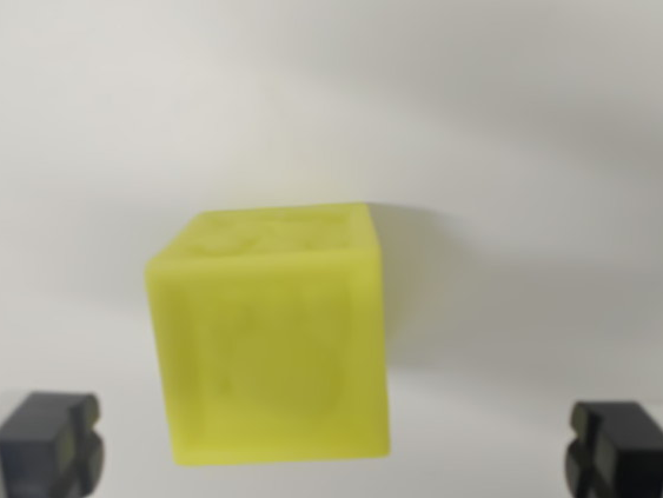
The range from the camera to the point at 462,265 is nineteen centimetres.
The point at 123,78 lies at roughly seventeen centimetres from the camera.
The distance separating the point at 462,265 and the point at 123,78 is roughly twelve centimetres.
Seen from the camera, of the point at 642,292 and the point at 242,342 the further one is the point at 642,292.
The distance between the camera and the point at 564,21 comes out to seventeen centimetres.
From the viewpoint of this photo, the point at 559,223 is eighteen centimetres away.
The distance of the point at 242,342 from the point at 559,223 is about eleven centimetres.
